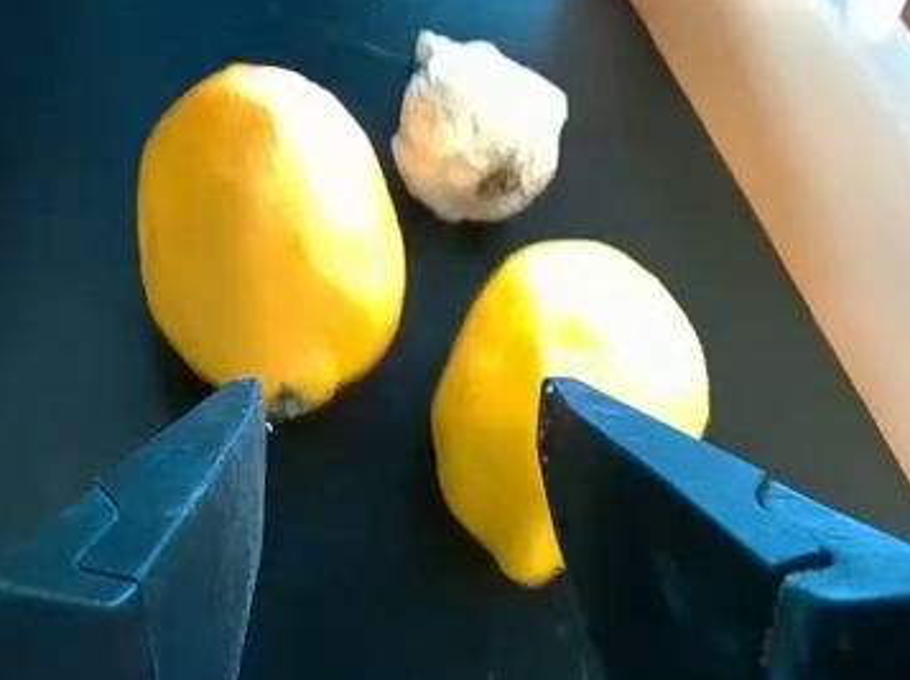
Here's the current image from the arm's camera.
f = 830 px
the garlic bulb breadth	3.8 centimetres.
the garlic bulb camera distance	18.7 centimetres.
